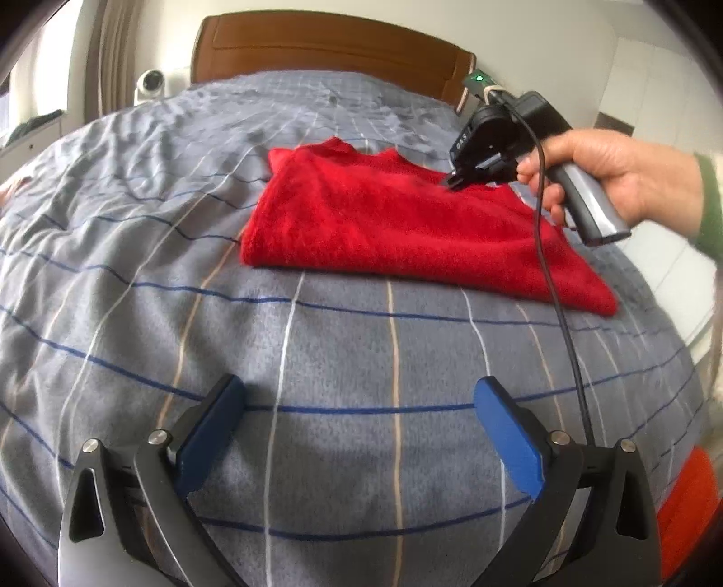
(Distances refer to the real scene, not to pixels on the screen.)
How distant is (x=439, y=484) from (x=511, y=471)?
0.031 metres

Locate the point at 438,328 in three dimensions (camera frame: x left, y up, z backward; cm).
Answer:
(-4.1, -1.5, -14.0)

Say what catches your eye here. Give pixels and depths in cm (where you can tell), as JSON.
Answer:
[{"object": "wooden headboard", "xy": [326, 45]}, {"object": "red knit sweater", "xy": [407, 226], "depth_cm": 17.9}, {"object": "grey checked bed cover", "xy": [316, 361], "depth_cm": 11.2}]

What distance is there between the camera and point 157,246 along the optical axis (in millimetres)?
134

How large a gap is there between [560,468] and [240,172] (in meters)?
0.298

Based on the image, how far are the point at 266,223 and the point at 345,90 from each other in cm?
124.1

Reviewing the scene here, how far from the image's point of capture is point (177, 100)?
634mm

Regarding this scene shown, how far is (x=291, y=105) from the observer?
0.655 metres

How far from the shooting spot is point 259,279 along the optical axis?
13.7 cm

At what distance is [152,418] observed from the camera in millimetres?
76

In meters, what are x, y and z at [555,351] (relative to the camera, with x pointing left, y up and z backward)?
(-0.130, -0.034, -0.149)

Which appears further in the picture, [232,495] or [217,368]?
[217,368]

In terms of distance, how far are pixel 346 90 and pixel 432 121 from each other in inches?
16.66

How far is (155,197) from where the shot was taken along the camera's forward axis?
0.176 metres

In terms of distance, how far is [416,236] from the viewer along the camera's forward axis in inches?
6.75

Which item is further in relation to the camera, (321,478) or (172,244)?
(172,244)

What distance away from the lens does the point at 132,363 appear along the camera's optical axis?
0.086 meters

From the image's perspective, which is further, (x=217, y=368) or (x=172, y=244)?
(x=172, y=244)
